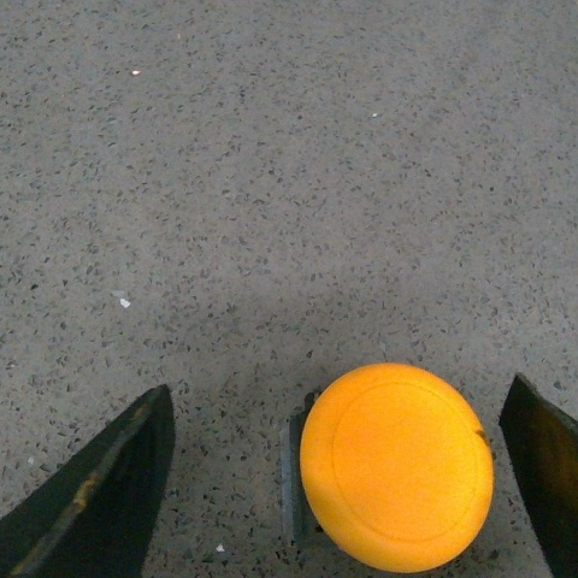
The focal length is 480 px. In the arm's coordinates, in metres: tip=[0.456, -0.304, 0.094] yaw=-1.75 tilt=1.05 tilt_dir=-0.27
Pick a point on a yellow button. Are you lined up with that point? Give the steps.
Yellow button: pixel (397, 458)
Where the gripper would land if lowered straight down: (328, 397)
Offset right in the picture ≈ 0.011 m
Offset up in the picture ≈ -0.013 m
Picture right, in the arm's axes = (cos(yaw), sin(yaw)) = (cos(-1.75), sin(-1.75)) = (-0.178, -0.984)
Picture up, in the arm's axes = (-sin(yaw), cos(yaw)) = (0.984, -0.178)
Move = offset right × picture right + offset up × picture up = 0.011 × (-0.178, -0.984) + (-0.013) × (0.984, -0.178) = (-0.015, -0.009) m
New position = tip + move = (0.456, -0.304) + (-0.015, -0.009) = (0.441, -0.313) m
Length of the move = √((-0.015)² + (-0.009)²) = 0.017 m
Lined up (within 0.02 m)? 0.017 < 0.02, so yes
